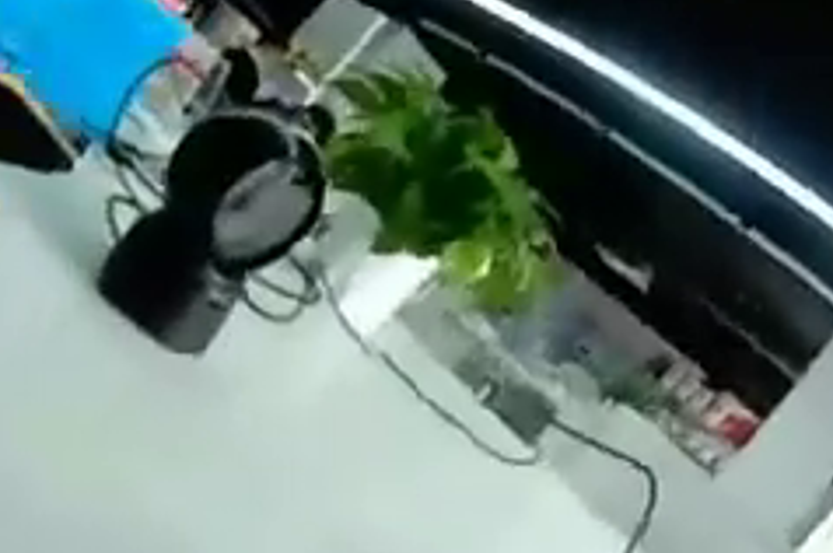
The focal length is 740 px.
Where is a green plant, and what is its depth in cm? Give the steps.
Pixel: (453, 201)
Edges: (376, 234), (505, 138)
Span in the image = √((505 − 376)² + (234 − 138)²) = 161 px
True span ≈ 19.2 cm
Depth = focal length × true span / span in the image = 740 × 19.2 / 161 = 88.2 cm
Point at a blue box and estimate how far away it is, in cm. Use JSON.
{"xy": [68, 12], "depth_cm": 52.3}
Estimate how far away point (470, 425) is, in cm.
92.4
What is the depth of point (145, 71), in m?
0.63
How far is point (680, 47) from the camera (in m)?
3.49
